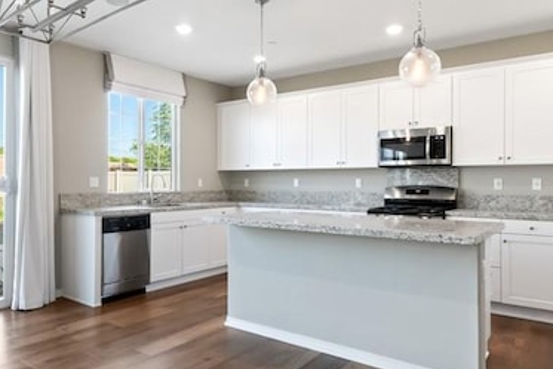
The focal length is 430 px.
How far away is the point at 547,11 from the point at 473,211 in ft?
6.10

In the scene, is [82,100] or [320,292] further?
[82,100]

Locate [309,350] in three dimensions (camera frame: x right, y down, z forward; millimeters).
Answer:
(220, 1215, 3173)

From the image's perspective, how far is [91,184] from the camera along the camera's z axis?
4.73 metres

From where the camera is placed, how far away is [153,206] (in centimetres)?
516

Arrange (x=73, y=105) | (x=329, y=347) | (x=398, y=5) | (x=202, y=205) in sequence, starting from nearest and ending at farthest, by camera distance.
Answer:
(x=329, y=347), (x=398, y=5), (x=73, y=105), (x=202, y=205)

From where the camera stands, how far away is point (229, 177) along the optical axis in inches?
269

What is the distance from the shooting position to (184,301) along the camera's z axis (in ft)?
14.3

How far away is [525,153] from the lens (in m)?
4.52

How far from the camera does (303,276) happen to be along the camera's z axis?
326cm

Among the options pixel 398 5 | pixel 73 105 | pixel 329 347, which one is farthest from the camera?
pixel 73 105

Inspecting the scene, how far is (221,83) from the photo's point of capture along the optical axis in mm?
6661

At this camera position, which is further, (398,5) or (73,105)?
(73,105)

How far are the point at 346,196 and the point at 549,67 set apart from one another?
2.47 meters

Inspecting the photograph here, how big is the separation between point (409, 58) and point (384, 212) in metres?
2.30

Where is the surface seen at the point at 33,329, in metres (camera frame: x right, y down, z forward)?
(-2.05, 1.22, 3.35)

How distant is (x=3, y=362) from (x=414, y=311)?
2.75m

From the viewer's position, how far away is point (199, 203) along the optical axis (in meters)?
5.87

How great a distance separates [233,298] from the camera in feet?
11.9

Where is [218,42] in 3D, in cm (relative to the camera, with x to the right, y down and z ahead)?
(-64, -152, 463)

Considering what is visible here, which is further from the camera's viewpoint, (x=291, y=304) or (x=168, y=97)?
(x=168, y=97)

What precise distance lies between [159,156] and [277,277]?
118 inches

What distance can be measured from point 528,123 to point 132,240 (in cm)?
409
